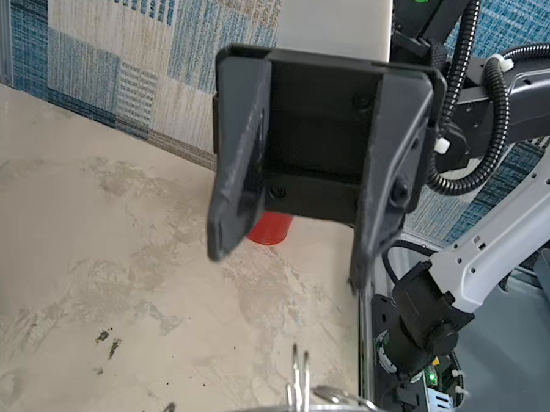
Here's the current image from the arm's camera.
Out of the point at (285, 173) and the point at (162, 357), which is closer in? Answer: point at (285, 173)
Distance between the point at (162, 357) and the point at (109, 45) please
(in mm) Digits only. Answer: 525
Give me the range from the camera to the point at (62, 185). (in mm) Digits only. Answer: 611
For this image, is the point at (109, 45) less than 300 millimeters away from the camera? (yes/no) Answer: no
Find the distance between the point at (85, 161) and the camera. (in mm) Digits only. Answer: 663
